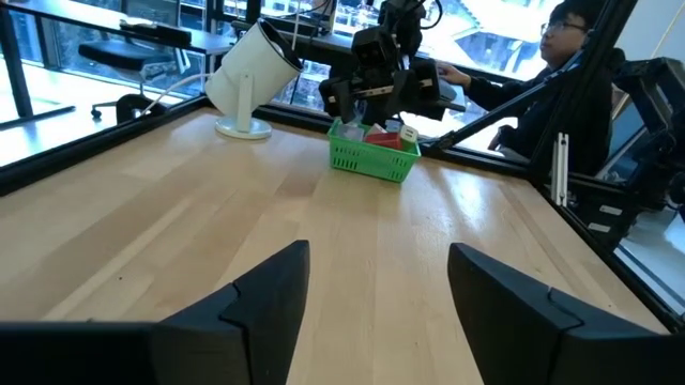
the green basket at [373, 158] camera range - 57 centimetres
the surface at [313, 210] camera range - 45 centimetres
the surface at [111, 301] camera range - 26 centimetres
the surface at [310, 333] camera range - 28 centimetres
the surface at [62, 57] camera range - 330 centimetres
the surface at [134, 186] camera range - 41 centimetres
